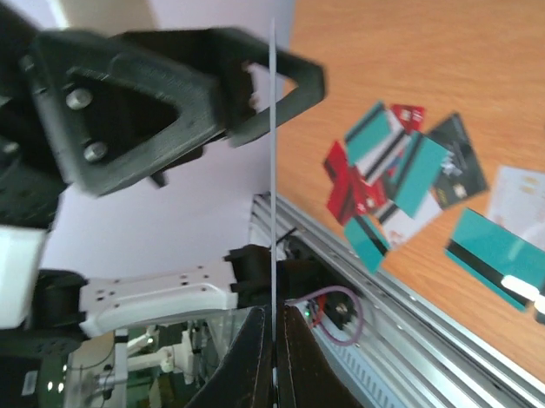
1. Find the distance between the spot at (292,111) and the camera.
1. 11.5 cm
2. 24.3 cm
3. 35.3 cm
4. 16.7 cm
4
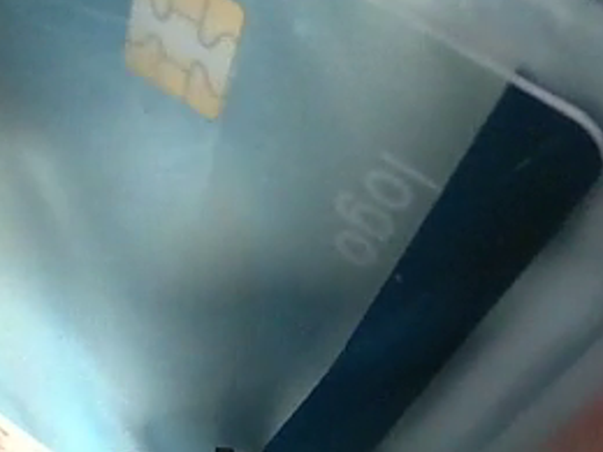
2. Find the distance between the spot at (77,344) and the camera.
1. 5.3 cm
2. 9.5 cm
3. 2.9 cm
2
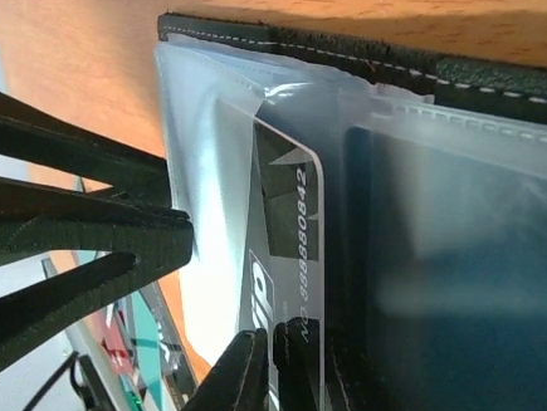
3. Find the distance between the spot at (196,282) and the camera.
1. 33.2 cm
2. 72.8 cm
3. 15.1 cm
3
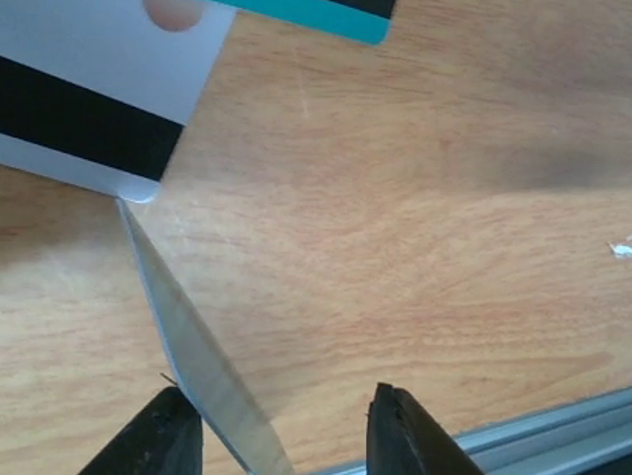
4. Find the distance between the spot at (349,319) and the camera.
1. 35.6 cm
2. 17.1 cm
2
